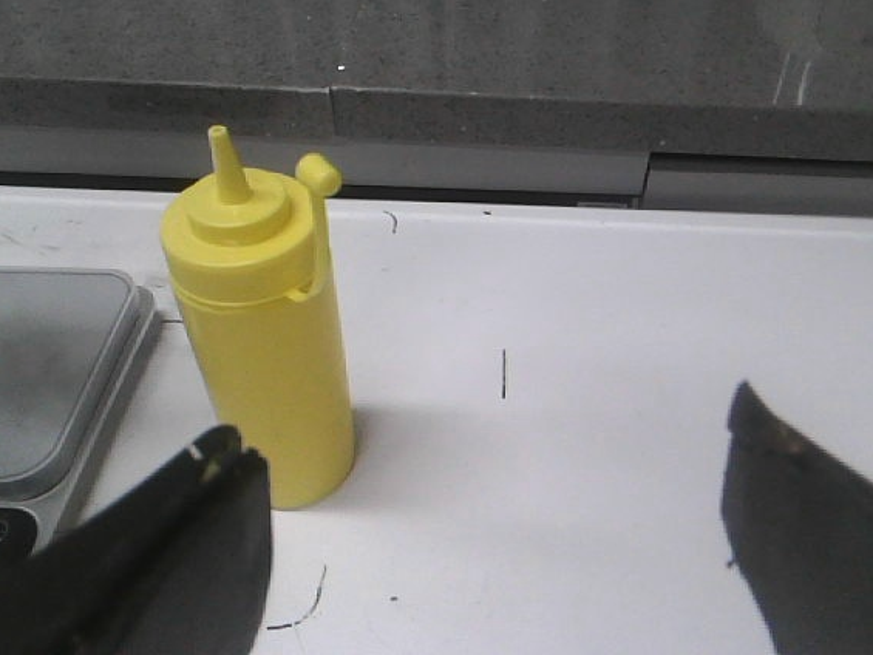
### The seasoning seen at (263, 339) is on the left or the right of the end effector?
Left.

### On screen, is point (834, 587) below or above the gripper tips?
Below.

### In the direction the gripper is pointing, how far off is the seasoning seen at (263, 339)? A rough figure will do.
0.17 meters.

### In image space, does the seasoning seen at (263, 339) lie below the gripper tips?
No.

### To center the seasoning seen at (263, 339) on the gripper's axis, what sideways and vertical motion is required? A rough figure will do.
Left by 0.09 meters, down by 0.06 meters.

